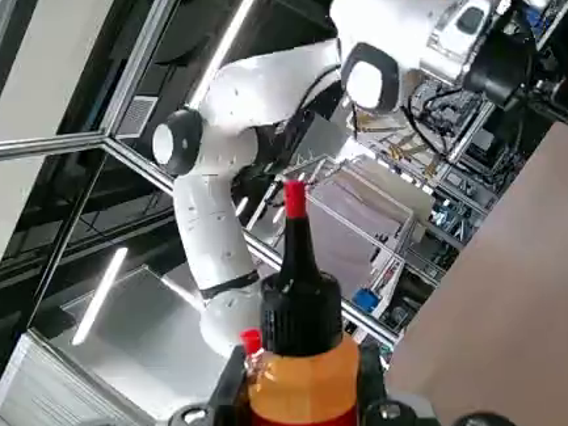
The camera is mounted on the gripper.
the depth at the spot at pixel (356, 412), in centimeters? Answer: 12.8
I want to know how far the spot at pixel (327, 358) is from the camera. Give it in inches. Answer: 5.1
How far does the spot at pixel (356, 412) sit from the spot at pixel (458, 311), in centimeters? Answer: 97.1
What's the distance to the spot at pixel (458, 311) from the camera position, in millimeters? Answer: 1025
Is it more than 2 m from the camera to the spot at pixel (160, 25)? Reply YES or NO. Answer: NO
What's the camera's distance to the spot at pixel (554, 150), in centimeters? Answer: 108.0
